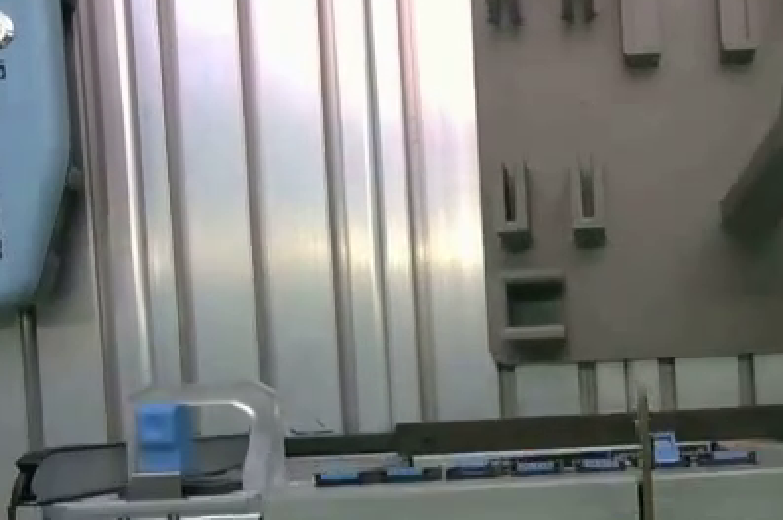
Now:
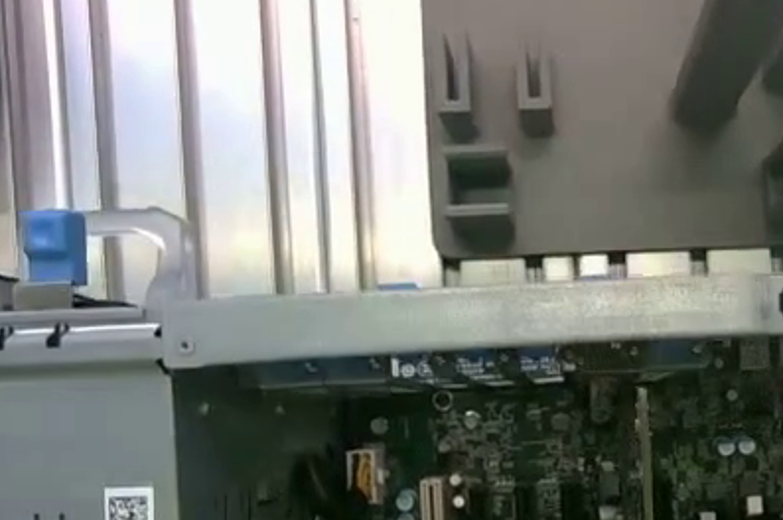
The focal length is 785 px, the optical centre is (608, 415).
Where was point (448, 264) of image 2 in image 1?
[504, 368]
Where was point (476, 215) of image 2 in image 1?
[533, 338]
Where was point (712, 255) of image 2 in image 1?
[759, 358]
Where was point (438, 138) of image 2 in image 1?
[496, 260]
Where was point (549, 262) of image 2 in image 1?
[601, 367]
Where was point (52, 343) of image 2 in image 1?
out of view
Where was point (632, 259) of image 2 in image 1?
[680, 362]
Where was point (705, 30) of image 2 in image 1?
[757, 174]
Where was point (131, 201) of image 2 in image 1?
[205, 312]
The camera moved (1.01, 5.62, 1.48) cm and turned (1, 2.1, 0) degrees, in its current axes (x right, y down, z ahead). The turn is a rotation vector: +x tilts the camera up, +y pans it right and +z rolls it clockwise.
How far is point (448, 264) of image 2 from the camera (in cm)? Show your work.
Same point in image 1: (504, 368)
Lens distortion: small
Without the rotation = (504, 368) rotated by (-1, -2.1, 0) degrees = (475, 382)
Parallax in y = 382 − 264 = 118 px
Pixels from centre = 382 − 415 = -33 px
Depth = (focal length × move down − pixels from centre × move ahead) / parallax = (785 × 5.62 − (-33) × 1.48) / 118 = (4411.7 − (-48.84)) / 118 = 4460.54 / 118 = 37.8 cm
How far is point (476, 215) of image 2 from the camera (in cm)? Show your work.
Same point in image 1: (533, 338)
Lens distortion: small
Without the rotation = (533, 338) rotated by (-1, -2.1, 0) degrees = (504, 352)
Parallax in y = 352 − 215 = 137 px
Pixels from centre = 352 − 415 = -63 px
Depth = (focal length × move down − pixels from centre × move ahead) / parallax = (785 × 5.62 − (-63) × 1.48) / 137 = (4411.7 − (-93.24)) / 137 = 4504.94 / 137 = 32.9 cm
